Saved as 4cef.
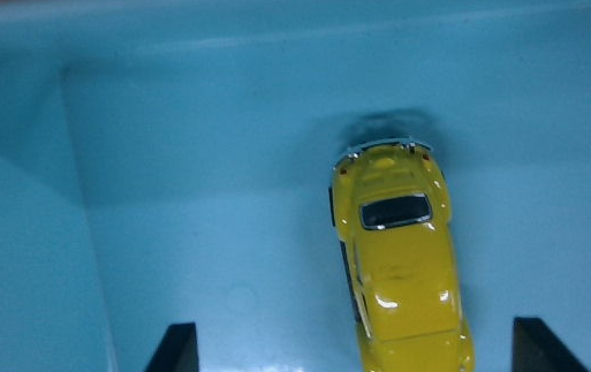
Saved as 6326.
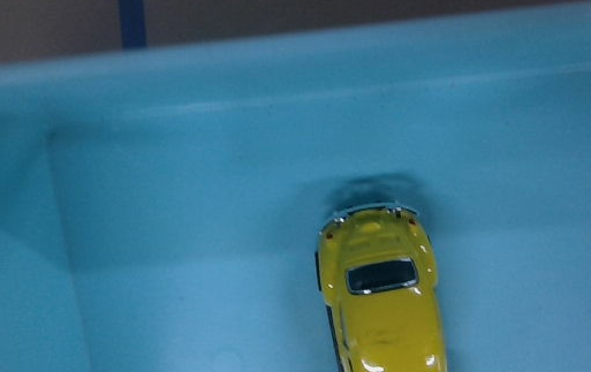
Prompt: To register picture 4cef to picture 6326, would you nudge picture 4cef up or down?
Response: down

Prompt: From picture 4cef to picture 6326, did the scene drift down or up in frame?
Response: down

